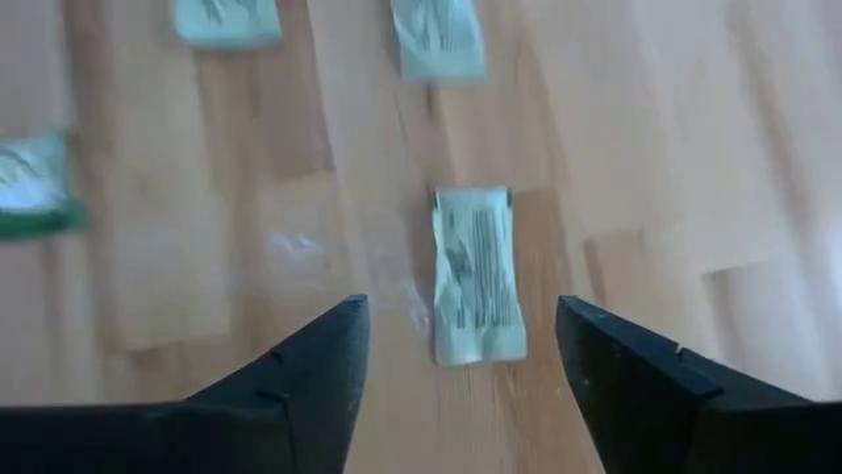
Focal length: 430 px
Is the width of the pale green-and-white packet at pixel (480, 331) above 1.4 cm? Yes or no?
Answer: yes
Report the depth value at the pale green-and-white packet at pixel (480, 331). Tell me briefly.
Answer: Estimated at 15.3 cm.
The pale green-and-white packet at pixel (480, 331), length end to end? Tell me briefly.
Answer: Roughly 6.2 cm.
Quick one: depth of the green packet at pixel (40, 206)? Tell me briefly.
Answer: Around 14.0 cm.
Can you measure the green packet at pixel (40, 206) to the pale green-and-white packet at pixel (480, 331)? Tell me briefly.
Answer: 15.5 cm or so.
